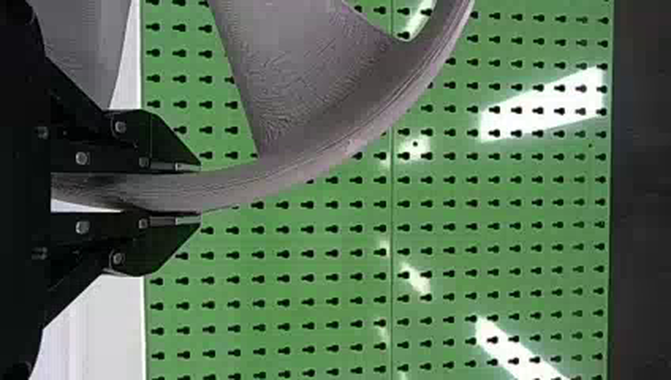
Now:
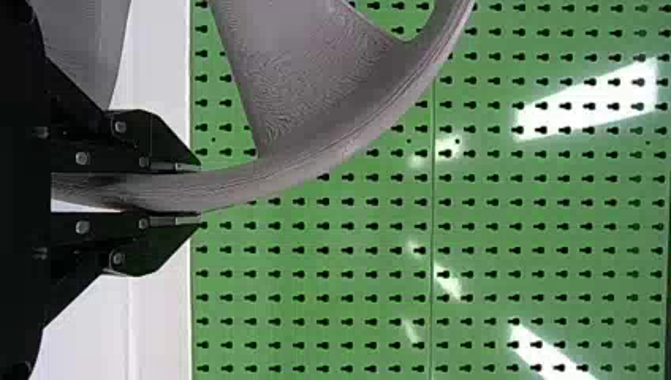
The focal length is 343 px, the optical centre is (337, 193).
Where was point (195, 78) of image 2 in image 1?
[146, 78]
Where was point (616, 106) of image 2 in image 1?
[562, 111]
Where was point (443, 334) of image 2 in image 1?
[404, 334]
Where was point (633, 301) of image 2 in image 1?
[579, 295]
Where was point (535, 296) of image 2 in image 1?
[491, 294]
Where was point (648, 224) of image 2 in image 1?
[591, 221]
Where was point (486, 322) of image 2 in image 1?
[445, 320]
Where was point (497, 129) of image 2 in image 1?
[453, 132]
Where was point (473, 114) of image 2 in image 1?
[431, 118]
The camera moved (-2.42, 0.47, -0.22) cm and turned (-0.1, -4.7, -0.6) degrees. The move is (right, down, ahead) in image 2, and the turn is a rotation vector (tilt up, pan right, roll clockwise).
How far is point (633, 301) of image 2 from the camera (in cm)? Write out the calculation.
Same point in image 1: (579, 295)
Lens distortion: small
Corrected for the turn = (579, 295) rotated by (0.1, 4.7, 0.6) degrees = (622, 304)
Shift in x = 622 - 633 = -11 px
Pixels from centre = 622 - 337 = 285 px
Depth = (focal length * move right - pixels from centre * move ahead) / shift = (343 * (-2.42) - 285 * (-0.22)) / (-11) = (-830.06 - (-62.7)) / (-11) = -767.36 / (-11) = 69.8 cm
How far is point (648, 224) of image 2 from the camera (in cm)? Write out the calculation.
Same point in image 1: (591, 221)
Lens distortion: small
Corrected for the turn = (591, 221) rotated by (0.1, 4.7, 0.6) degrees = (637, 225)
Shift in x = 637 - 648 = -11 px
Pixels from centre = 637 - 337 = 300 px
Depth = (focal length * move right - pixels from centre * move ahead) / shift = (343 * (-2.42) - 300 * (-0.22)) / (-11) = (-830.06 - (-66)) / (-11) = -764.06 / (-11) = 69.5 cm
